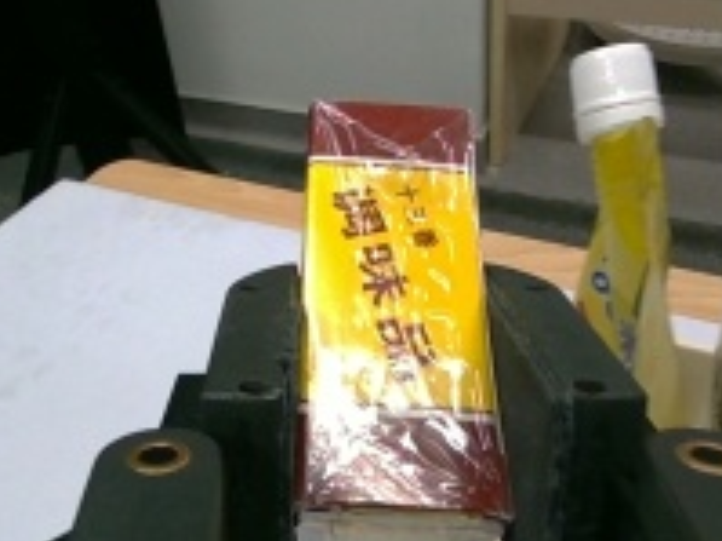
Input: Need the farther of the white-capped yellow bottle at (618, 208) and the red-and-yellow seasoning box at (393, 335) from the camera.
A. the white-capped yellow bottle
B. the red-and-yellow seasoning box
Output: A
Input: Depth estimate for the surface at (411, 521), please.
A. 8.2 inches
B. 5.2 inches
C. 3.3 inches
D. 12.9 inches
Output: C
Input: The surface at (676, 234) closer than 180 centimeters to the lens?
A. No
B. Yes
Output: B
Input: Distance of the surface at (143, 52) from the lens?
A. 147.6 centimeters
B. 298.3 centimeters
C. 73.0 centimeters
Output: A
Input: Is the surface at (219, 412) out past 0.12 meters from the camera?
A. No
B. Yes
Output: A
